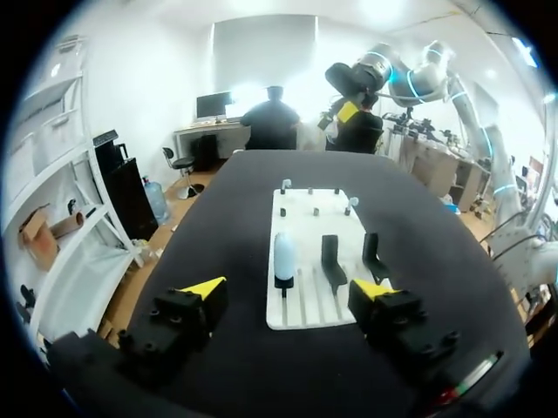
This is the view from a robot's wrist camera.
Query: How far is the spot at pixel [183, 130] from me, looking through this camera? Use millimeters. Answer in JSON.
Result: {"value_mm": 1821}
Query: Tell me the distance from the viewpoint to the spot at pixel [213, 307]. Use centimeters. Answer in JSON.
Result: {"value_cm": 8.9}
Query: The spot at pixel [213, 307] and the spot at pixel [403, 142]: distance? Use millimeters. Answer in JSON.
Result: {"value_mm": 2426}
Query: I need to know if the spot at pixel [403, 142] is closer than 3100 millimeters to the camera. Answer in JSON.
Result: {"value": true}
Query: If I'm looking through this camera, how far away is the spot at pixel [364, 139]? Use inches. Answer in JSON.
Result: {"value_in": 57.7}
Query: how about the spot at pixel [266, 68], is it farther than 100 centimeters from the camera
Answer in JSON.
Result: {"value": true}
